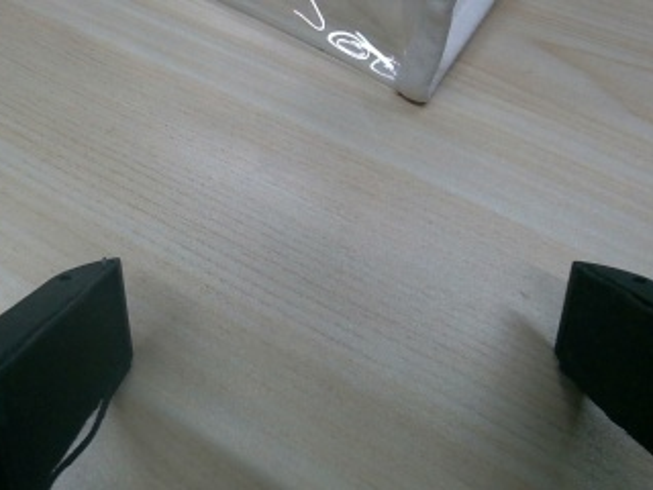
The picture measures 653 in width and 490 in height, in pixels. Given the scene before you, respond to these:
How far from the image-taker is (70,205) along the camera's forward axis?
0.111 m

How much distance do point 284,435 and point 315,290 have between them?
0.032 m

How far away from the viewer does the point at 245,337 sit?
0.321 feet

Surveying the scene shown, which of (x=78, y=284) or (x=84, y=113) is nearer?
(x=78, y=284)

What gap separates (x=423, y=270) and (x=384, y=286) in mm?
10

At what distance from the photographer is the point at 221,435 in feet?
0.290

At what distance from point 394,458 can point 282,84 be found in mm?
105

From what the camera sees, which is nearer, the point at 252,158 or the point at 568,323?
the point at 568,323

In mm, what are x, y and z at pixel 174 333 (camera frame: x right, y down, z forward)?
(-34, 20, 97)

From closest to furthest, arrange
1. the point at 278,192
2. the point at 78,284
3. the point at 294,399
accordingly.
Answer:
the point at 78,284 < the point at 294,399 < the point at 278,192

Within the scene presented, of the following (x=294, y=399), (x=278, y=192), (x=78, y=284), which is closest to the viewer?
(x=78, y=284)

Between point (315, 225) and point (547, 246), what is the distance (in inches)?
2.27

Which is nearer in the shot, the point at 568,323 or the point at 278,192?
the point at 568,323

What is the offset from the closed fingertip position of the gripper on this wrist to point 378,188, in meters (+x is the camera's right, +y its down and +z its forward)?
(0.011, -0.023, 0.005)

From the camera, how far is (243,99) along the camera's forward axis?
0.130m

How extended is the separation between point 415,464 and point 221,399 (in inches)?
1.62

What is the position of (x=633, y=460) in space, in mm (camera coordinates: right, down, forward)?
(61, 43, 91)

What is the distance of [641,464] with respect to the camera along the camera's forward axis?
90mm

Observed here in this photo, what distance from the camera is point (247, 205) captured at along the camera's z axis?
11.3 cm

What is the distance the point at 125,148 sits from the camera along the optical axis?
120mm

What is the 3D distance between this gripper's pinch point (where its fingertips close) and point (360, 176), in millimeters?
28

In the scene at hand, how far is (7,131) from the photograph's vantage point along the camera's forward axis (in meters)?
0.121

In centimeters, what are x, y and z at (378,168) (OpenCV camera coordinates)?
(1.4, -2.1, 12.1)

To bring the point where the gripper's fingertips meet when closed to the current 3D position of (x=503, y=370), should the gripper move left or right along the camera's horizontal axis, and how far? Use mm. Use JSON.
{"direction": "right", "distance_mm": 35}

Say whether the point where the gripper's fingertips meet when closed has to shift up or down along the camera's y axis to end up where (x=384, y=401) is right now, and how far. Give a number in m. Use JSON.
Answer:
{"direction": "down", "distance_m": 0.024}

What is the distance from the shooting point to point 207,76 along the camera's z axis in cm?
13.4

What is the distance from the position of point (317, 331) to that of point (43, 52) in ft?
0.410
